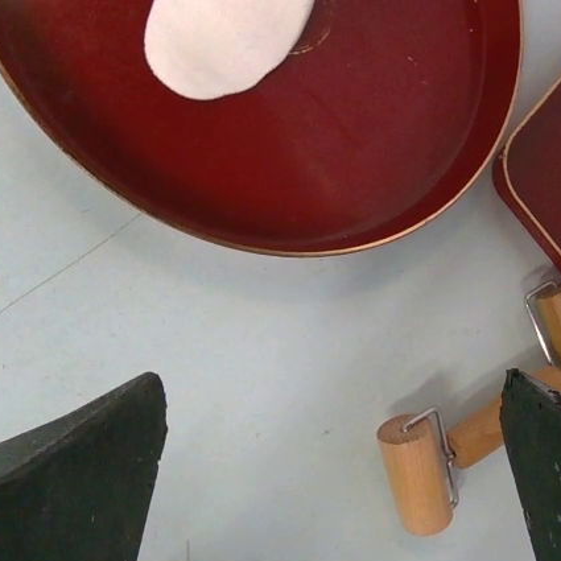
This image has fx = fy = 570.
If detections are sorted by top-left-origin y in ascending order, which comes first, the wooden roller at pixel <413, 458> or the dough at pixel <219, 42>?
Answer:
the dough
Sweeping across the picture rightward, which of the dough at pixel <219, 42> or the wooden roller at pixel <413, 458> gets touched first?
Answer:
the dough
